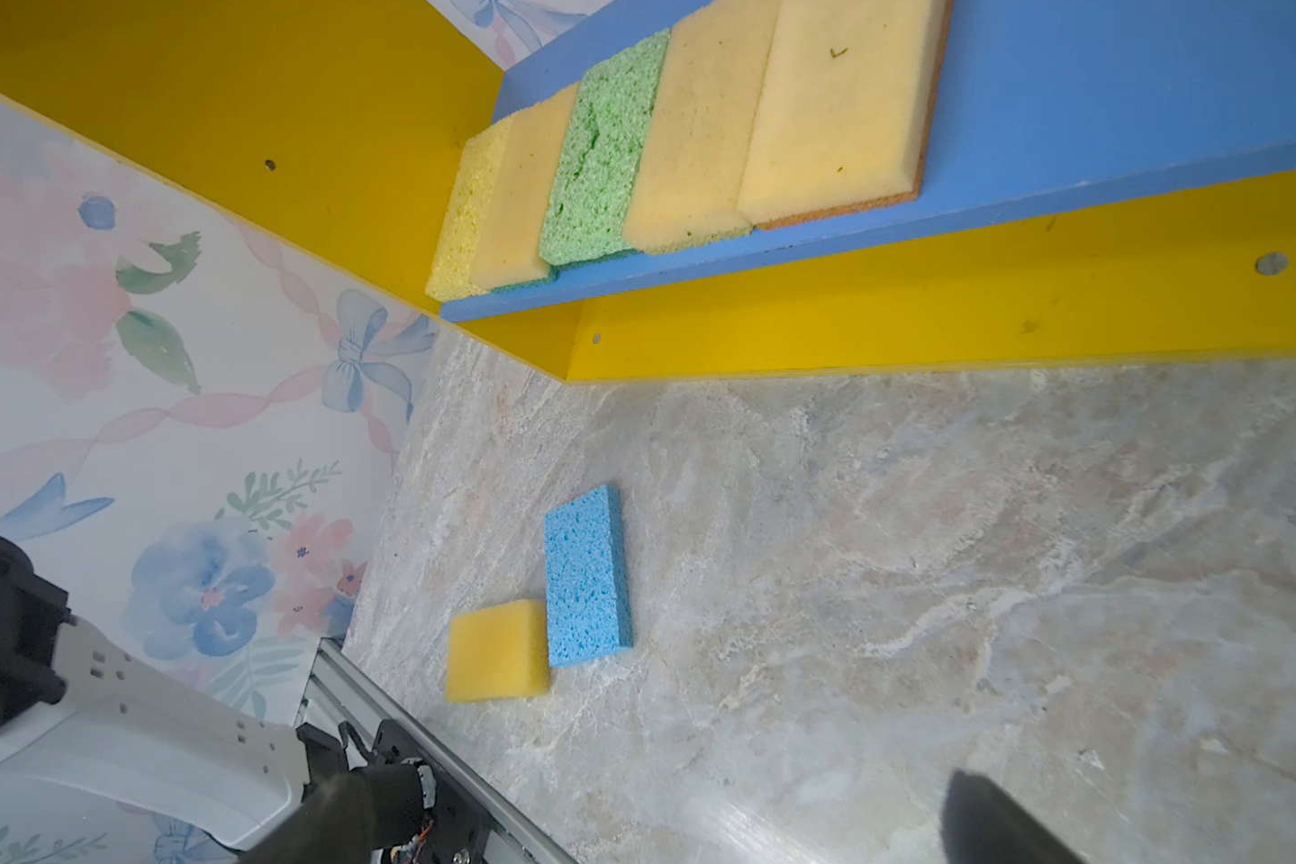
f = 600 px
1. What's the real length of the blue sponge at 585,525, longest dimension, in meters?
0.120 m
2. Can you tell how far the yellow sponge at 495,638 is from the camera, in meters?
0.510 m
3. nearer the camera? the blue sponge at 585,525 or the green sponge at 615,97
the green sponge
